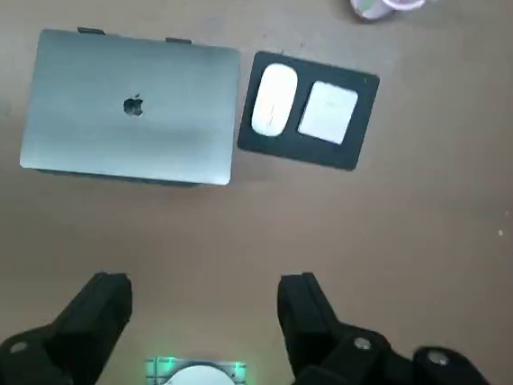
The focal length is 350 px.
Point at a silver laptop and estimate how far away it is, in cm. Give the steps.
Location: (141, 109)
Endpoints: (30, 98), (234, 117)
Apparent size = √((234 − 30)² + (117 − 98)²) = 205 px
True size ≈ 30.3 cm
Distance = focal length × true size ÷ apparent size = 350 × 30.3 ÷ 205 = 51.7 cm
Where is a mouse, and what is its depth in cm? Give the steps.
Location: (277, 87)
Endpoints: (265, 136), (283, 65)
Apparent size = √((283 − 265)² + (136 − 65)²) = 73 px
True size ≈ 11.4 cm
Distance = focal length × true size ÷ apparent size = 350 × 11.4 ÷ 73 = 54.7 cm
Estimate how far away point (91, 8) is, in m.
0.542
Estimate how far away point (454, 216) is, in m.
0.618
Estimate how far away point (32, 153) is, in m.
0.502
